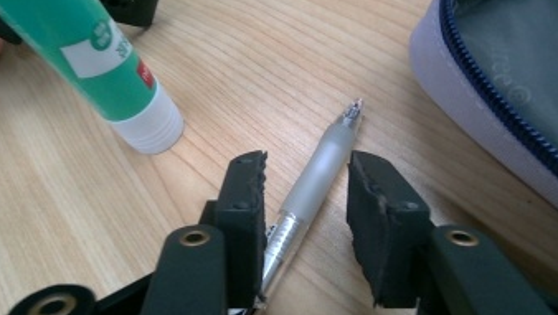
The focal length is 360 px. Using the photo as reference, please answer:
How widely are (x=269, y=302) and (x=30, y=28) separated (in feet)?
0.349

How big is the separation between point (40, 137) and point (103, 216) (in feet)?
0.215

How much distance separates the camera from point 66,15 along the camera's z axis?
0.327 feet

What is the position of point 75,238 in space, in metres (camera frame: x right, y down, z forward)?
(-0.081, 0.032, 0.142)

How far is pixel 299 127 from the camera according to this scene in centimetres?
14.6

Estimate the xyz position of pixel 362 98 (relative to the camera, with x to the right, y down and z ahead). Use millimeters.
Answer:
(34, -24, 147)

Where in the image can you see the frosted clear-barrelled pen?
(317, 170)

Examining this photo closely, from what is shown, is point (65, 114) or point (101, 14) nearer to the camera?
point (101, 14)

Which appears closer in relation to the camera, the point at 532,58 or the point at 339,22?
the point at 532,58

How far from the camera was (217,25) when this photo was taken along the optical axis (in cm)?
19.0

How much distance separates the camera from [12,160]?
0.563 feet

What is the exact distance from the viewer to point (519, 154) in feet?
0.289

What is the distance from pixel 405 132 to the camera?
0.445 ft

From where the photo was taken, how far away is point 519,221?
0.366 ft

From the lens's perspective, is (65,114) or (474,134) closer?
(474,134)

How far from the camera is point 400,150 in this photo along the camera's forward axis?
13.2 centimetres

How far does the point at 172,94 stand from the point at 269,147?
0.197ft

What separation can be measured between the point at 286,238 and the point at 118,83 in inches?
3.03
